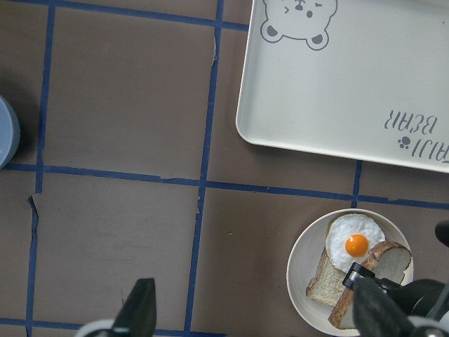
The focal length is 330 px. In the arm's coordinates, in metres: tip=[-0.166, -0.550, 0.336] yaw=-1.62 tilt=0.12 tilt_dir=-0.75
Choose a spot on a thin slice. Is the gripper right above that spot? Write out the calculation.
Thin slice: pixel (324, 284)
Spot straight below the gripper: (219, 202)
Gap right in the image ≈ 0.158 m
Gap up in the image ≈ -0.129 m
Image right, in the arm's axes = (cos(yaw), sin(yaw)) = (cos(-1.62), sin(-1.62)) = (-0.049, -0.999)
Image up, in the arm's axes = (-sin(yaw), cos(yaw)) = (0.999, -0.049)
Move = gap right · image right + gap up · image up = 0.158 · (-0.049, -0.999) + (-0.129) · (0.999, -0.049) = (-0.137, -0.152) m
Goal = tip + move = (-0.166, -0.550) + (-0.137, -0.152) = (-0.303, -0.702) m
Length of the move = √((-0.137)² + (-0.152)²) = 0.205 m
Lined up (within 0.02 m)? 0.205 ≥ 0.02, so no
